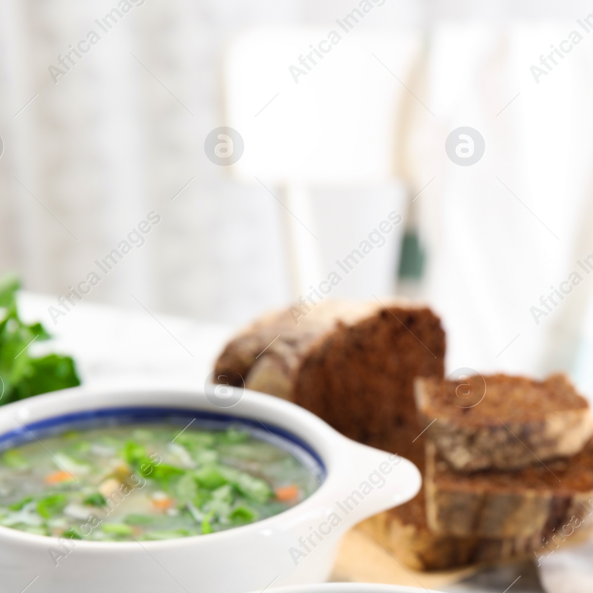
Measured side to side, is the bowl handle at [377, 484] larger than 1.4 centimeters?
Answer: yes
